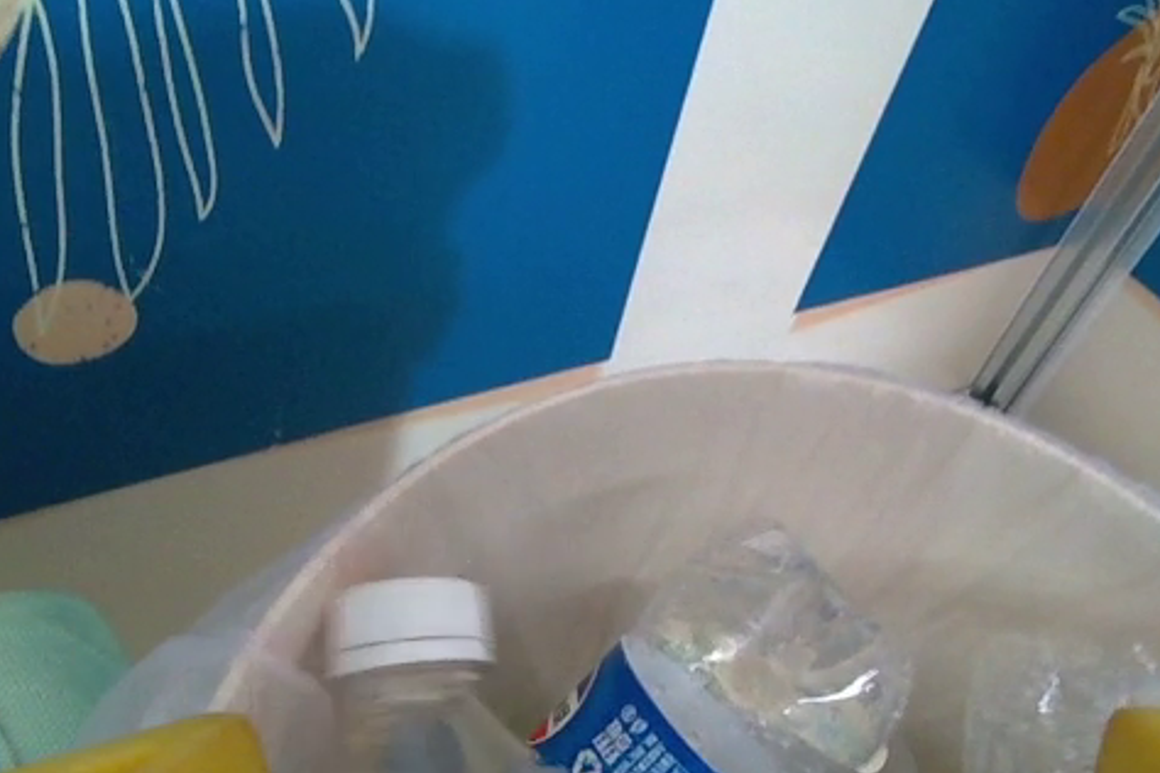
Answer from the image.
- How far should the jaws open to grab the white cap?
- around 1.5 centimetres
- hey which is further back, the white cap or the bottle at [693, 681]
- the bottle
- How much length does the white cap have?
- around 2.9 centimetres
